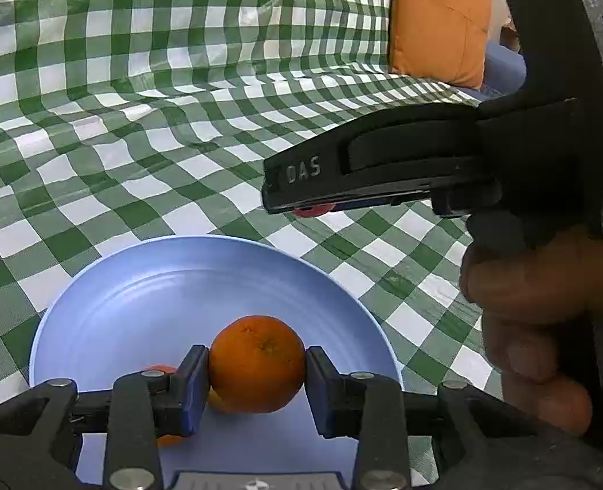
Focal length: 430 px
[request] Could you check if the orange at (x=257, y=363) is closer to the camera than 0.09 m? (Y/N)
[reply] N.
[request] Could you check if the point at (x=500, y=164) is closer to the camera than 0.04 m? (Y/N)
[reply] N.
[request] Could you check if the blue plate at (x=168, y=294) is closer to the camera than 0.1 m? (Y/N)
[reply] N.
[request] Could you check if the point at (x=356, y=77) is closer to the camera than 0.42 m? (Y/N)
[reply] N.
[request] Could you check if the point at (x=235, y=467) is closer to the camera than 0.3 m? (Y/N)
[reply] Y.
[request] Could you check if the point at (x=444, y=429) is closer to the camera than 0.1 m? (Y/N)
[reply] Y.
